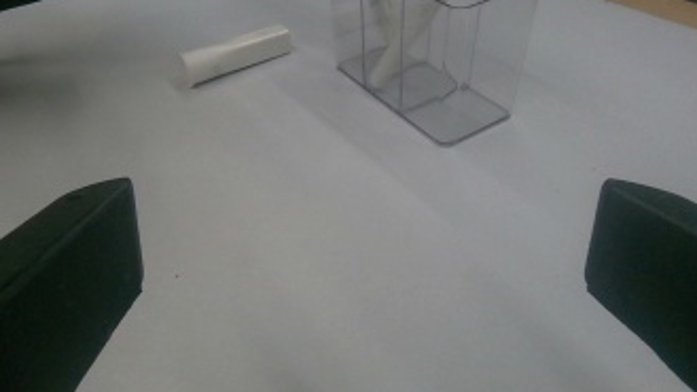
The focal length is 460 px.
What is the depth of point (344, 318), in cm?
19.6
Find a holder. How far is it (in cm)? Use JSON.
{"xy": [458, 20], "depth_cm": 22.4}
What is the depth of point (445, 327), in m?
0.189
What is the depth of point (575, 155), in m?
0.262
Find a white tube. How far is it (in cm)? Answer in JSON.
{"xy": [212, 62], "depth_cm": 34.6}
